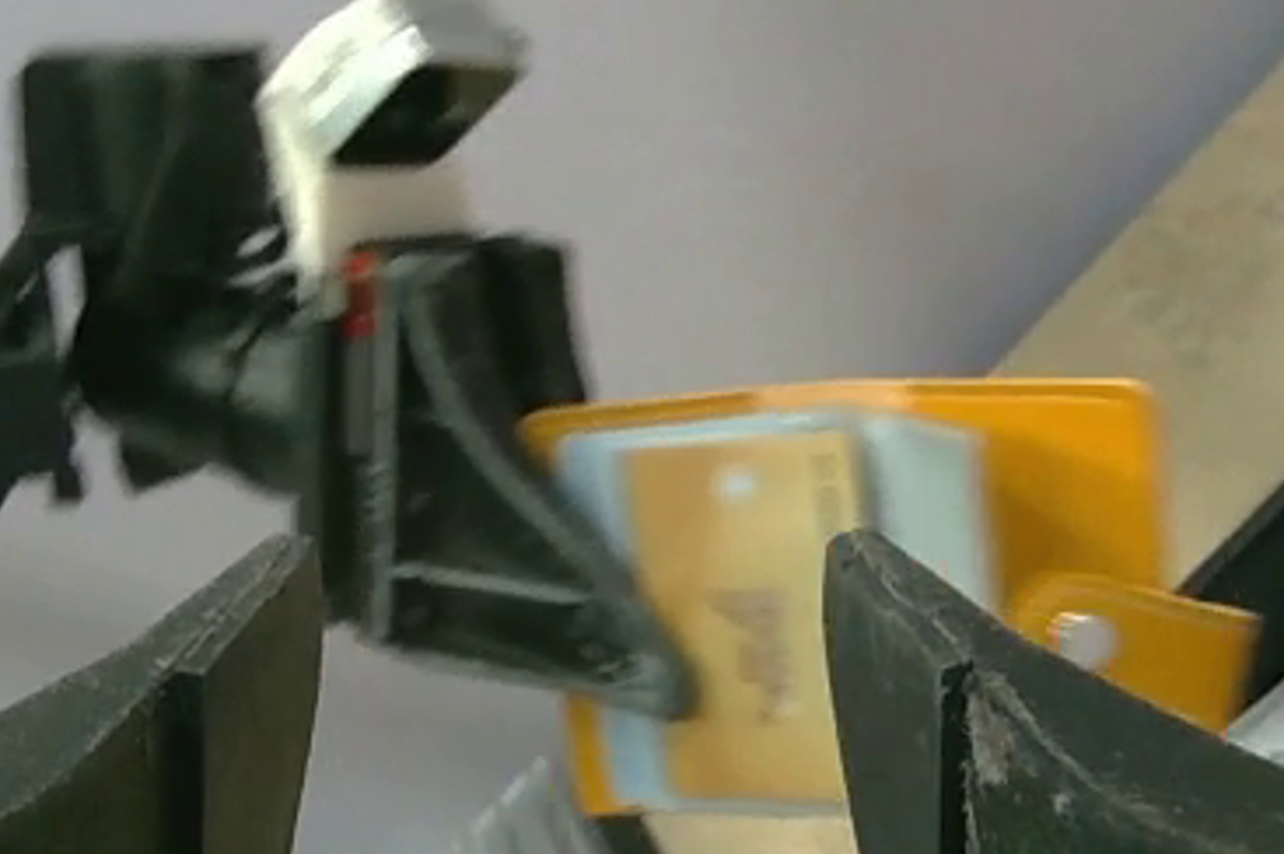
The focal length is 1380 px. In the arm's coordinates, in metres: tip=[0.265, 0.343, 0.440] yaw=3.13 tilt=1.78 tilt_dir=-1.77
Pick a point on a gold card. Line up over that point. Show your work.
Gold card: pixel (739, 516)
Spot straight below the gripper: below the picture
Offset right in the picture ≈ -0.040 m
Offset up in the picture ≈ 0.128 m
Picture right, in the arm's axes = (cos(yaw), sin(yaw)) = (cos(3.13), sin(3.13)) = (-1.000, 0.012)
Picture up, in the arm's axes = (-sin(yaw), cos(yaw)) = (-0.012, -1.000)
Move = offset right × picture right + offset up × picture up = -0.040 × (-1.000, 0.012) + 0.128 × (-0.012, -1.000) = (0.038, -0.128) m
New position = tip + move = (0.265, 0.343) + (0.038, -0.128) = (0.303, 0.215) m
Length of the move = √(0.038² + (-0.128)²) = 0.134 m
Lined up to begin with (within 0.02 m)? 0.134 ≥ 0.02, so no
